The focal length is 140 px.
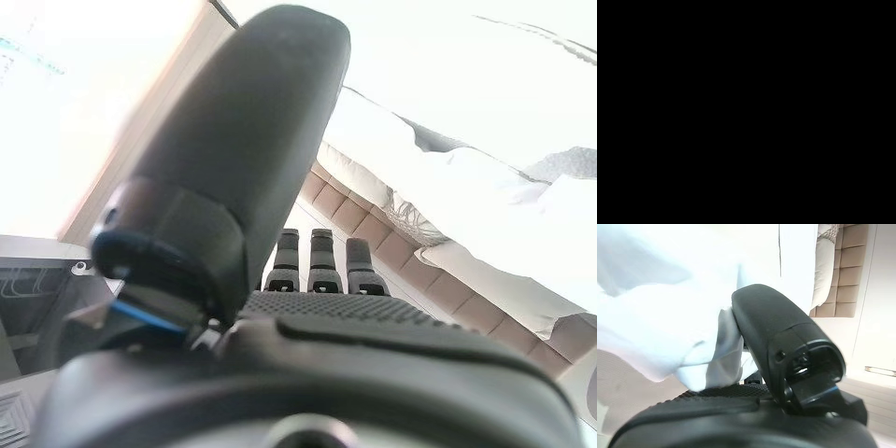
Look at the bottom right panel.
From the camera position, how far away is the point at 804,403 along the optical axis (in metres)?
0.048
